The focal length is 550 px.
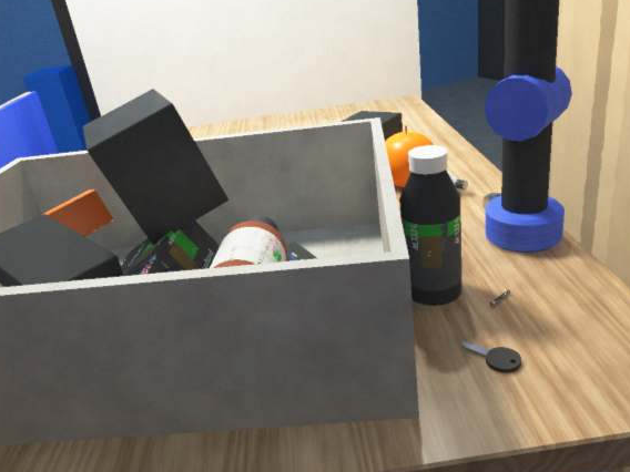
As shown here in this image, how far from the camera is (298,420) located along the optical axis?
0.365 m

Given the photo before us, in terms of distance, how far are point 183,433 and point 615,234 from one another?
83.7cm

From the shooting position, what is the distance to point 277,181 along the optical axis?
1.971 feet

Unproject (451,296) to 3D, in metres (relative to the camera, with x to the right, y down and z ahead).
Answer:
(0.117, 0.051, 0.467)

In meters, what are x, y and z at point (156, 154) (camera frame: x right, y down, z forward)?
(-0.120, -0.062, 0.420)

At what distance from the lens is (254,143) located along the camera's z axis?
583 millimetres

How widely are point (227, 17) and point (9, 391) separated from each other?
866mm

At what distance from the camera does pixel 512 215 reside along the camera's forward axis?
0.521 metres

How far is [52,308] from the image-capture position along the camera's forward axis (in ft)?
1.094

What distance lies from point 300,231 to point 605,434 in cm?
37.6

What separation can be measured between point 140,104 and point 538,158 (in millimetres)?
351

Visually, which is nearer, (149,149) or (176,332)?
(176,332)

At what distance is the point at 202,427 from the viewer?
1.221ft

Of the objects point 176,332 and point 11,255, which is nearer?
point 176,332

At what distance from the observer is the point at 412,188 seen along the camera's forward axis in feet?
1.428

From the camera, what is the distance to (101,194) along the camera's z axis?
0.619 m

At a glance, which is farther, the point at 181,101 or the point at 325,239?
the point at 181,101
